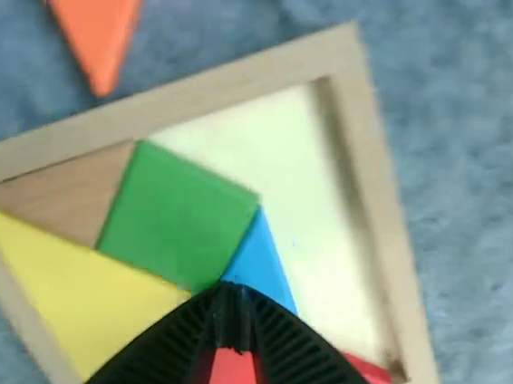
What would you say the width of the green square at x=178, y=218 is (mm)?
35 mm
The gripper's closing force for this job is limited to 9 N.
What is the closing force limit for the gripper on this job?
The closing force limit is 9 N.
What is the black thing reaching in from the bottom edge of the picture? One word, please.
Gripper
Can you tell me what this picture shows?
A black gripper is over a wooden frame partly filled with colorful flat shapes, with an orange piece lying outside it on a mottled blue-grey surface.
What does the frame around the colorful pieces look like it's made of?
It looks like it's made of pale wood.
